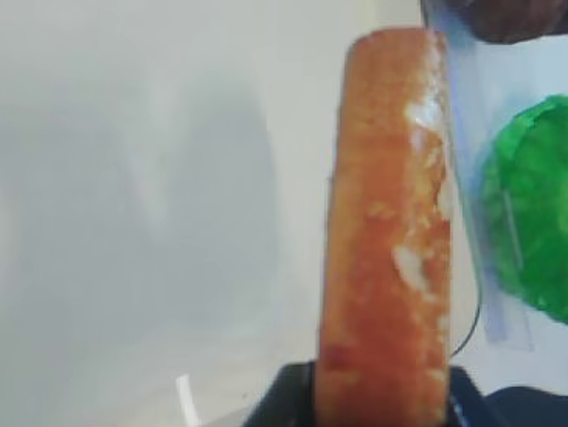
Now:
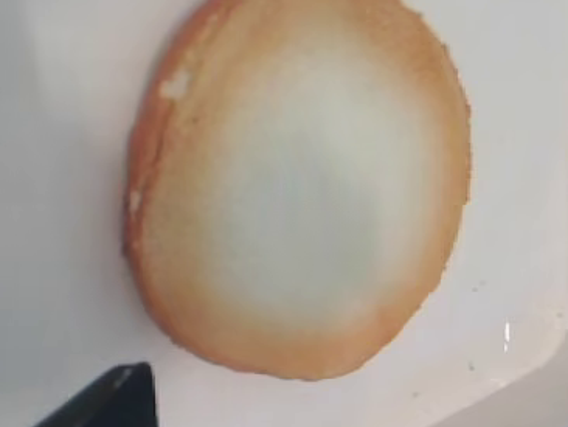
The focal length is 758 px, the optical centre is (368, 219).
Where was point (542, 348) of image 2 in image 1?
hidden
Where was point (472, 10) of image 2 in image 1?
[269, 75]
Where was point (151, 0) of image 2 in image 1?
[33, 97]
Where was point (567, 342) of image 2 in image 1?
hidden
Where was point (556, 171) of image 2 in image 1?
hidden
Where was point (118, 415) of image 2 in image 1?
on the gripper
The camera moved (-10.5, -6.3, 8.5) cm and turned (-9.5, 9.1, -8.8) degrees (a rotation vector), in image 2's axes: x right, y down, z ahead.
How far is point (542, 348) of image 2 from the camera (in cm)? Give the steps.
Match in image 1: hidden, so can't triangulate
Depth ≈ 27.8 cm
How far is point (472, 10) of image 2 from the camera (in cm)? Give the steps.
Match in image 1: (269, 75)
Lens distortion: small
With the camera's turn undone = (269, 75) rotated by (9.5, -9.1, 8.8) degrees = (171, -92)
Shift in x = 171 − 472 = -301 px
Pixels from centre = 171 − 368 = -197 px
Depth = (focal length × move right − pixels from centre × move ahead) ÷ shift = (758 × (-10.5) − (-197) × 8.5) ÷ (-301) = (-7959 − (-1674.5)) ÷ (-301) = -6284.5 ÷ (-301) = 20.9 cm
